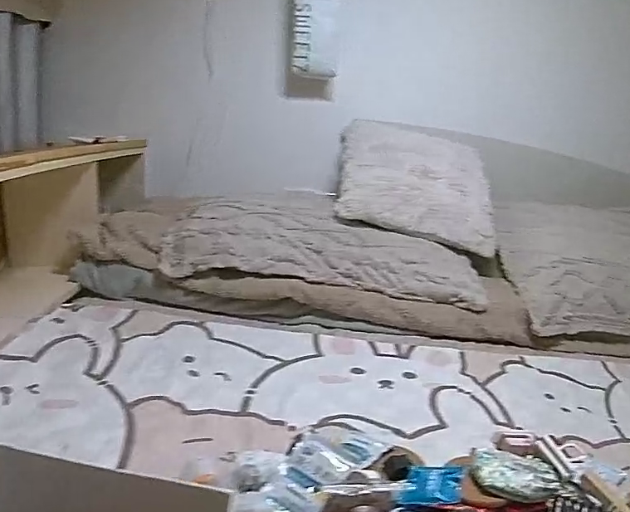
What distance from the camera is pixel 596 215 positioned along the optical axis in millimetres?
1236

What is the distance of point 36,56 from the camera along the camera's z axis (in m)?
1.224

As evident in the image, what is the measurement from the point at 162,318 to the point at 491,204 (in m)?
0.900

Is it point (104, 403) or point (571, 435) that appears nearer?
point (104, 403)

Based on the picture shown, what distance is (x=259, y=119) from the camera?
1.351 meters

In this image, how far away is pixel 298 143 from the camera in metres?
1.367

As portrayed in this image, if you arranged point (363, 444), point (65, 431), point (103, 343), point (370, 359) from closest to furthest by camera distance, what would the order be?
1. point (65, 431)
2. point (363, 444)
3. point (103, 343)
4. point (370, 359)

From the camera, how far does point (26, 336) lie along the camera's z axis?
2.300 ft

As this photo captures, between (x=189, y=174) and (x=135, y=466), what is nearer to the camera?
(x=135, y=466)

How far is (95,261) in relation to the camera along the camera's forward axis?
972 mm

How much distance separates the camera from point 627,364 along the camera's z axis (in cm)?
93.4

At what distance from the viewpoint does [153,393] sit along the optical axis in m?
0.652

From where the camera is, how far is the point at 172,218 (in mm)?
1080

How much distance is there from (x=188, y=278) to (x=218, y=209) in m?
0.176

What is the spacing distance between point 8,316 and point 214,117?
79.7 cm

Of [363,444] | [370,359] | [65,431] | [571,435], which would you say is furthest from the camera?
[370,359]

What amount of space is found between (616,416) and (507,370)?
0.727ft

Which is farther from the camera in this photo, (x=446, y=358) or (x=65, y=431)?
(x=446, y=358)

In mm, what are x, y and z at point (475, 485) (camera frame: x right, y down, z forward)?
(185, 237, 499)

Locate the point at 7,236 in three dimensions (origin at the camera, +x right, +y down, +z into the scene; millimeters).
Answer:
(-714, -75, 1050)

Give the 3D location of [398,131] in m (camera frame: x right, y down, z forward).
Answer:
(0.219, -0.322, 1.274)

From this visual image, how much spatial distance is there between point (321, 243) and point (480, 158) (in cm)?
54.8

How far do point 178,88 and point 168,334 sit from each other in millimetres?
787
